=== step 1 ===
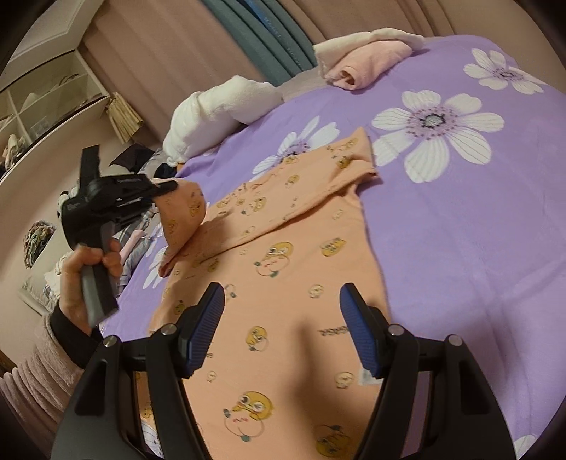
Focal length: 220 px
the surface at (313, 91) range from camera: 50.9 centimetres
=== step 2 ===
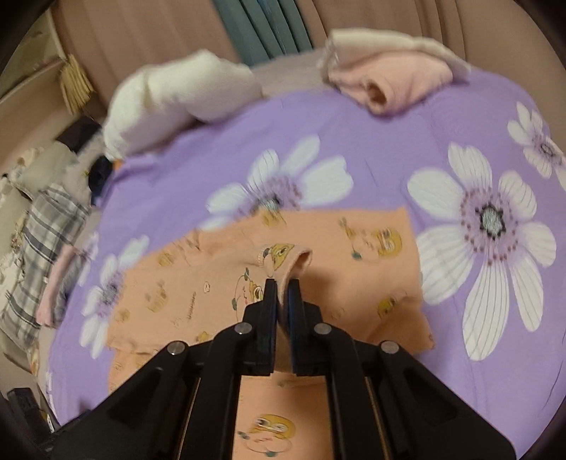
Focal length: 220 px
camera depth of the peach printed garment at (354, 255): 19.5 centimetres
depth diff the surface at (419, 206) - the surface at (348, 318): 5.2 centimetres
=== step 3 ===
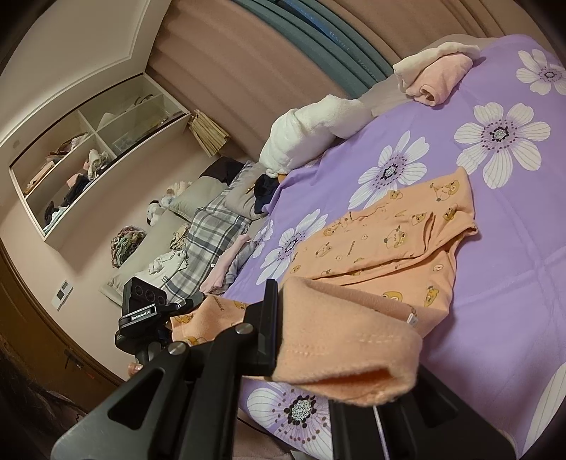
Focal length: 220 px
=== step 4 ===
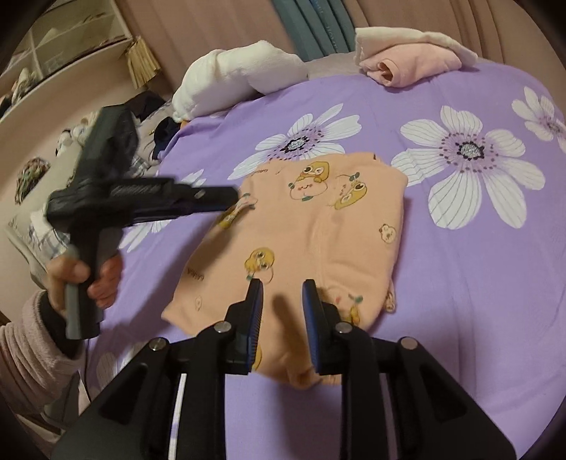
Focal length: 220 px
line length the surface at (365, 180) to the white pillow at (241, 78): 49.3 centimetres
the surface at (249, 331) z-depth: 7.7 centimetres
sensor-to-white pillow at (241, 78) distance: 45.7 centimetres
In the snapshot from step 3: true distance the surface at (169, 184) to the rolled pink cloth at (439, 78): 190.3 centimetres
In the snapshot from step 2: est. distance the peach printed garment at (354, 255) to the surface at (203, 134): 38.2 centimetres
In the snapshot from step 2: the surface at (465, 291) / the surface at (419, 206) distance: 10.8 centimetres
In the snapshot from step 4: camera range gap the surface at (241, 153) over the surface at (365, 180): 28.7 centimetres
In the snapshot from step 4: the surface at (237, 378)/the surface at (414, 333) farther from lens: the surface at (237, 378)
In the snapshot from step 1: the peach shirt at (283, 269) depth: 22.1 centimetres
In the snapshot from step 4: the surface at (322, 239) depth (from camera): 15.7 centimetres
